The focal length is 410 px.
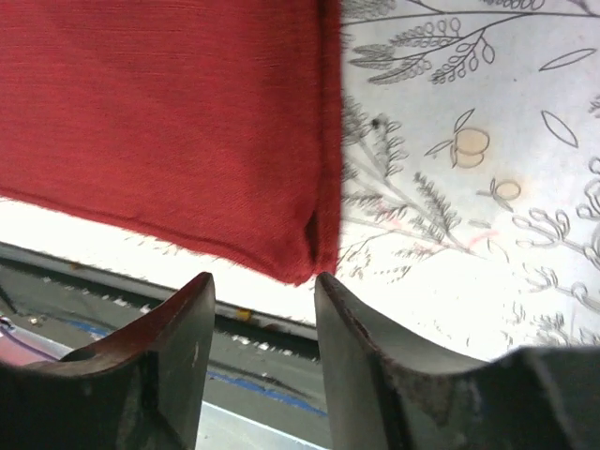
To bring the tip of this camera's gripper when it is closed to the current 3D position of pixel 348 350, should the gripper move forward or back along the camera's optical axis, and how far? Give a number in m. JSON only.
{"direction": "back", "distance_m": 0.055}

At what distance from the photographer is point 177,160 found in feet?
0.576

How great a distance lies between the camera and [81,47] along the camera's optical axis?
0.155 m

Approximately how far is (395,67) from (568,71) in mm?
42

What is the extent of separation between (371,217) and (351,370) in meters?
0.078

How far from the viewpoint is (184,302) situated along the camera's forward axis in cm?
10.6

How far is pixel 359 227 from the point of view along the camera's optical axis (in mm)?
164

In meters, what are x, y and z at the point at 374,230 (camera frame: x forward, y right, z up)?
(0.162, 0.029, -0.002)

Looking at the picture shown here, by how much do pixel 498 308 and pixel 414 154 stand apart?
2.94 inches

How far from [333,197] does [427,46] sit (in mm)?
62

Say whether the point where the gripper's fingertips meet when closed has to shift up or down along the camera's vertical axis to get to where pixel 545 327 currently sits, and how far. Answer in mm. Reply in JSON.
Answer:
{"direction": "down", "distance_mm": 19}

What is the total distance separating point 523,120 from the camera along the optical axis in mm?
117

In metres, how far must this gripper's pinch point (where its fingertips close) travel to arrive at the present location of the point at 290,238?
0.032

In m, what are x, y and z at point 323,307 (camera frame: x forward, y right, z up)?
(0.134, 0.007, -0.027)

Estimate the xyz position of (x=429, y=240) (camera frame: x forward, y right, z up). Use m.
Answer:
(0.155, 0.048, -0.006)

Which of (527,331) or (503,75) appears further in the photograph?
(527,331)

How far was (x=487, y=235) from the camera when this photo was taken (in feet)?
0.475

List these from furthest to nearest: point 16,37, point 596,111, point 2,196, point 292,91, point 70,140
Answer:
point 2,196 → point 70,140 → point 16,37 → point 292,91 → point 596,111

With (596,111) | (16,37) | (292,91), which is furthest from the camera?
(16,37)

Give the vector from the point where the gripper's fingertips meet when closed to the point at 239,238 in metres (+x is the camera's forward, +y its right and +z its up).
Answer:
(0.043, -0.016, 0.014)

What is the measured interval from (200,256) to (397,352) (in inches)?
6.34

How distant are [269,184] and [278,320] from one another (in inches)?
3.93

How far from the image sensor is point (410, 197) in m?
0.146

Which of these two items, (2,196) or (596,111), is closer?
(596,111)

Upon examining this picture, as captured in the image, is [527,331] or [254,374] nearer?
[527,331]

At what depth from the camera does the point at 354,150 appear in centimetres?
14.2

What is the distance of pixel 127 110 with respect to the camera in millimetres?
167
